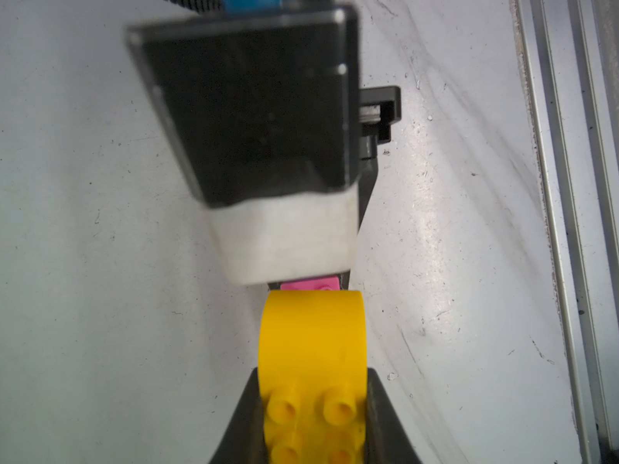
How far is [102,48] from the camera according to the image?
20.2 centimetres

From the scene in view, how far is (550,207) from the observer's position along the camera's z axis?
19.5 cm

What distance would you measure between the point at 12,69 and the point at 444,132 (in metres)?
0.32

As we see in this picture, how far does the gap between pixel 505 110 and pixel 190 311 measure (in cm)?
27.8

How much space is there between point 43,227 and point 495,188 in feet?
1.11

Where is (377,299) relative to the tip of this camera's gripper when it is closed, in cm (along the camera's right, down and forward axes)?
(4.7, -0.3, 10.0)

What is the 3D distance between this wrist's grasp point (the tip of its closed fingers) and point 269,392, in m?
0.03

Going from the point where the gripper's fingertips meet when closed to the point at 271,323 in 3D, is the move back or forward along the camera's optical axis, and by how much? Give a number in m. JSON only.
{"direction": "back", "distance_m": 0.017}

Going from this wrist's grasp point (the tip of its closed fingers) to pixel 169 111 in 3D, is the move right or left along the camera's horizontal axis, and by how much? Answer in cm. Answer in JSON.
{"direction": "left", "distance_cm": 2.7}

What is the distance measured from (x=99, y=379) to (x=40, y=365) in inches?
1.70

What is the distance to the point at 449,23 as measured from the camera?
197 mm

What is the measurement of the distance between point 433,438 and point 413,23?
29.7 cm

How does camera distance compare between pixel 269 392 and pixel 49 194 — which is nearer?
pixel 269 392

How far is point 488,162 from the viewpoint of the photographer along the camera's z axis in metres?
0.20

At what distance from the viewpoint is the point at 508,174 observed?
0.20 meters

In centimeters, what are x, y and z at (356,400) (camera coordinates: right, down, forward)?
(1.3, 4.4, 7.3)

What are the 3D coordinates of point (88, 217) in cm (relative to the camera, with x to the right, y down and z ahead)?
(-16.2, -1.0, 20.0)

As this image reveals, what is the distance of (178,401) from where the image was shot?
19.6cm

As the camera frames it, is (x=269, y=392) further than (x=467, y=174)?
No

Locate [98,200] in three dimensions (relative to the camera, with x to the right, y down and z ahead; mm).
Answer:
(-155, -21, 200)

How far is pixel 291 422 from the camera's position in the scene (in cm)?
6.9

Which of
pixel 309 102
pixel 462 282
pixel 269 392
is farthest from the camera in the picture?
pixel 462 282

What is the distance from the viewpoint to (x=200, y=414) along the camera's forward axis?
0.642ft

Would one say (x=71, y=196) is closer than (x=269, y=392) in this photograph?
No

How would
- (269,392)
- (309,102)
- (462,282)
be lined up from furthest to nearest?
(462,282)
(269,392)
(309,102)

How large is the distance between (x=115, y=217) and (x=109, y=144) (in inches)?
1.98

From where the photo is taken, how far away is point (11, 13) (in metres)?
0.20
